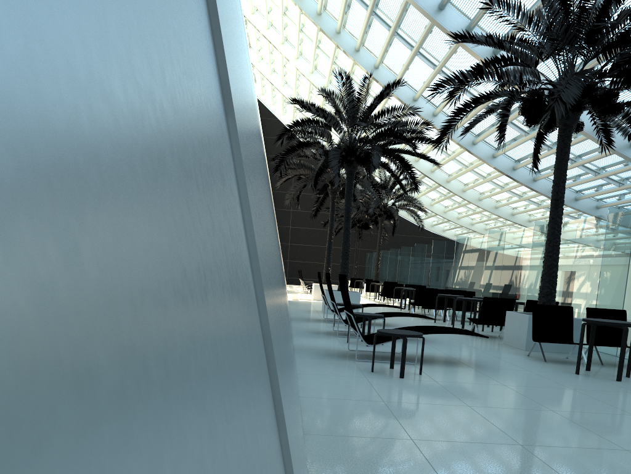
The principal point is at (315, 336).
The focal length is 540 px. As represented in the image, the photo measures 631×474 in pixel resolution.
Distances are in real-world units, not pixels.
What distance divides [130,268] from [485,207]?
29411 millimetres

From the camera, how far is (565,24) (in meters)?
8.21

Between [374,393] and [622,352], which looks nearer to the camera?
[374,393]

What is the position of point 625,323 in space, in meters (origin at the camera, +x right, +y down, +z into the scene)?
(4.12, -0.19, 7.14)

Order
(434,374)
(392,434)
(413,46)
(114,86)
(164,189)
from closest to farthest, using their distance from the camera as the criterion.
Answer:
1. (114,86)
2. (164,189)
3. (392,434)
4. (434,374)
5. (413,46)

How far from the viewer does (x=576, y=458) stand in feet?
12.3

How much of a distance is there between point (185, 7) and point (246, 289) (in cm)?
45

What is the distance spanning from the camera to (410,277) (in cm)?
2631

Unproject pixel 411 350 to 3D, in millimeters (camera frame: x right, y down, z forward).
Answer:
(1573, 214, 8763)

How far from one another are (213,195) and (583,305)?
38.6 feet

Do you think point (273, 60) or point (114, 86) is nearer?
point (114, 86)

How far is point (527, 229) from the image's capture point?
13.8m

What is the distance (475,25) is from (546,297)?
28.4ft

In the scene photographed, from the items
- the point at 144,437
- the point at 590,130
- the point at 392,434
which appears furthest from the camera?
the point at 590,130

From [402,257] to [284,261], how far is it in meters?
15.1

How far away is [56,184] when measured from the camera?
192 mm

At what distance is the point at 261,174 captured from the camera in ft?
12.0

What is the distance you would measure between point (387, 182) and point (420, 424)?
25354 millimetres

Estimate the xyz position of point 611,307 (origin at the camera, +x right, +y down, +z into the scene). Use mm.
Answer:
(5349, -531, 9705)

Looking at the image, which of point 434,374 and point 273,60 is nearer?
point 434,374

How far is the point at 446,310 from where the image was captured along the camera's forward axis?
586 inches

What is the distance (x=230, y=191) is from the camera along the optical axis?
972 millimetres

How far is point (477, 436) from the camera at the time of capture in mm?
4150
